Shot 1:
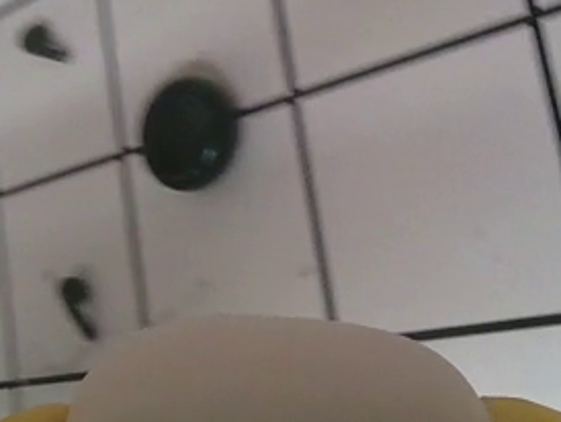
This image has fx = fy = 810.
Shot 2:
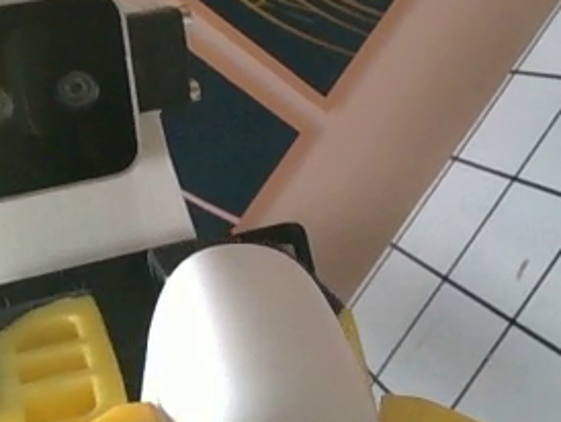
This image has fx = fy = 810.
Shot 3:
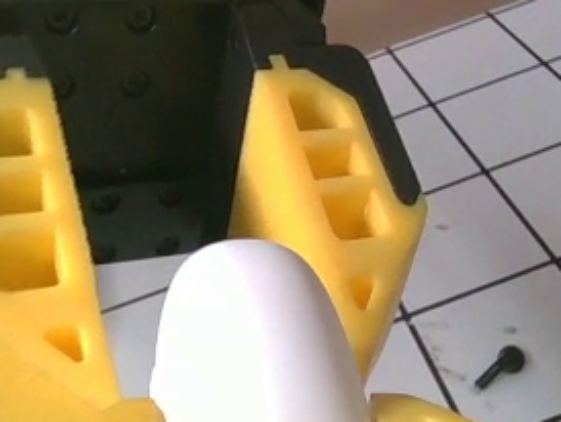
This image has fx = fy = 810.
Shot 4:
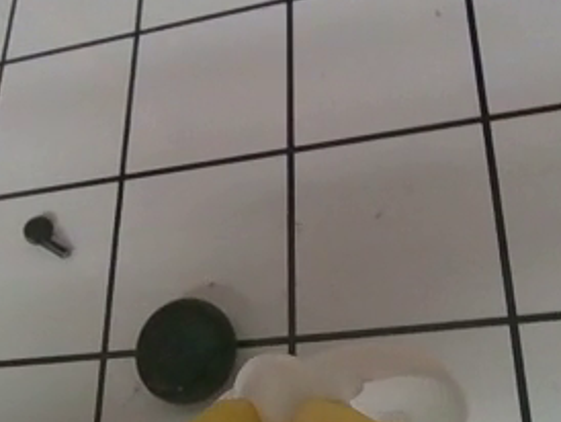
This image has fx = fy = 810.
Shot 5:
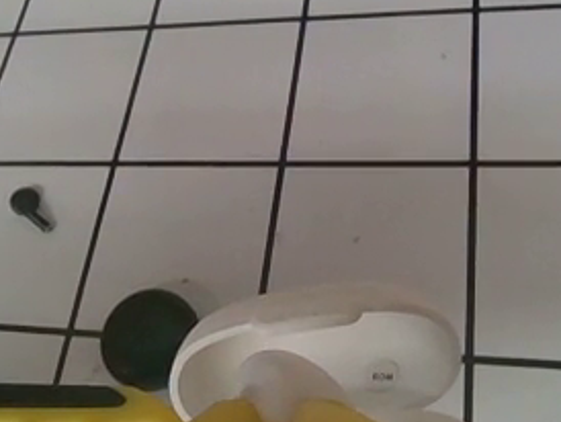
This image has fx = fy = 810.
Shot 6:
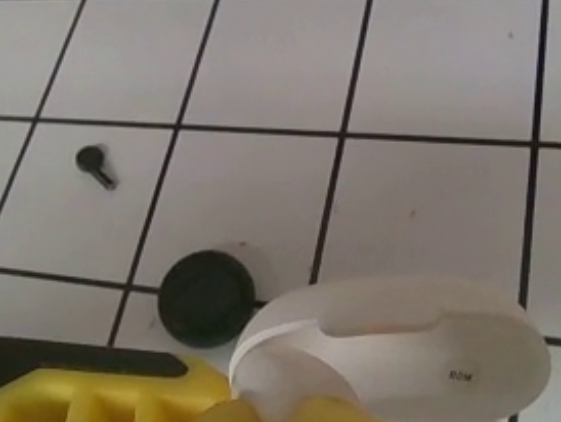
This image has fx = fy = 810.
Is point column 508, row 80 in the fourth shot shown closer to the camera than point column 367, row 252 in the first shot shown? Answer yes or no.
No

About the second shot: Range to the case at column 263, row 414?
7.8 centimetres

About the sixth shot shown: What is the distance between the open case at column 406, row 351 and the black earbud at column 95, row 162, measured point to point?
37.4 centimetres

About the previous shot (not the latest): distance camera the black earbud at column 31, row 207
45.3 centimetres

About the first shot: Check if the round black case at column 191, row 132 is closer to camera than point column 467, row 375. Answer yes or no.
No

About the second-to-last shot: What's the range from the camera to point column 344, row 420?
8.6 centimetres

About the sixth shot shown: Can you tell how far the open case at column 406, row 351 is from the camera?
11.9 centimetres

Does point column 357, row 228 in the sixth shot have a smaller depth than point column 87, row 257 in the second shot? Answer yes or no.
No

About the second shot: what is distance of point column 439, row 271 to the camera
68.6 centimetres

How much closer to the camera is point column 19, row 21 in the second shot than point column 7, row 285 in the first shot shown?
27.6 centimetres

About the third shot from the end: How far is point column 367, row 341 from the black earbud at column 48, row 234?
19.0 centimetres

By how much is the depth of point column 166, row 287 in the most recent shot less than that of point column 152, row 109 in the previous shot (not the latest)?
6.7 centimetres

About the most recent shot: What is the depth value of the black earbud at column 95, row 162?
46.7 centimetres

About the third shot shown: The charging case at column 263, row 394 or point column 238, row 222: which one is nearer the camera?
The charging case at column 263, row 394

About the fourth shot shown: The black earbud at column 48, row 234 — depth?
44.6 centimetres

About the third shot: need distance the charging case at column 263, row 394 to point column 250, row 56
9.0 centimetres

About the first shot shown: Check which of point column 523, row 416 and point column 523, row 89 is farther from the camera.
Point column 523, row 89

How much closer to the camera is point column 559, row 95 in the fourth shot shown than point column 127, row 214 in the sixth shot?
6.8 centimetres

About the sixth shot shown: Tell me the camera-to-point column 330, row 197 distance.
42.5 centimetres

